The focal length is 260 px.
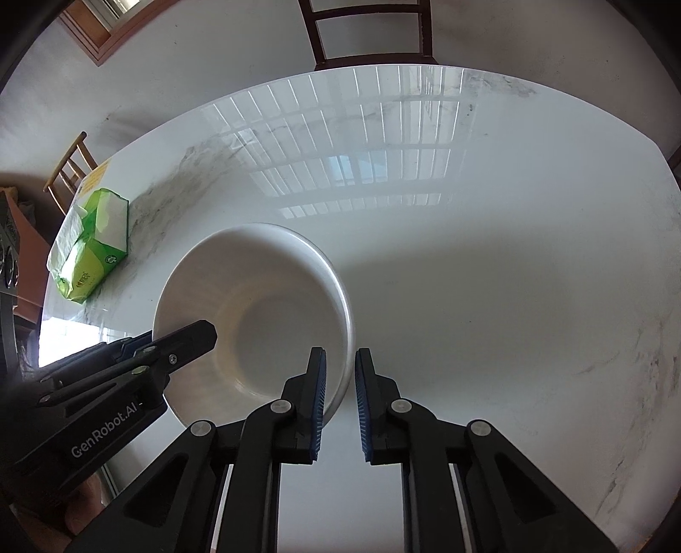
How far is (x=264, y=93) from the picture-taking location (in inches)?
10.05

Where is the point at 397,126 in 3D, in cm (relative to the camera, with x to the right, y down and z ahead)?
(5.3, -14.7, 19.9)

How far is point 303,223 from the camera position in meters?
0.190

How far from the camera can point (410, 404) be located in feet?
0.251

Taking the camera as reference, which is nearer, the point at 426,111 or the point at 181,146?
the point at 426,111

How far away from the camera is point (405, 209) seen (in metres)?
0.177

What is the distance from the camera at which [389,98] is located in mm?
212

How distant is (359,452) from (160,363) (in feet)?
0.414

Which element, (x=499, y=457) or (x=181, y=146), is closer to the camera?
(x=499, y=457)

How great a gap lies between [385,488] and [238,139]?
33.9 centimetres

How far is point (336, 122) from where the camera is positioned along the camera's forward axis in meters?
0.214

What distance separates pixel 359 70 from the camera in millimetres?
235

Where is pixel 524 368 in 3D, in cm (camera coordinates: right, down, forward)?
(12.1, 5.2, 13.4)

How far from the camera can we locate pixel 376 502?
0.426ft

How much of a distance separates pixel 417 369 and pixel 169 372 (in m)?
0.139

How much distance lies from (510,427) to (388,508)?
0.097m

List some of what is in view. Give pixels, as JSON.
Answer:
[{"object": "green tissue pack", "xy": [91, 251]}]

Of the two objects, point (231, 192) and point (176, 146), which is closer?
point (231, 192)
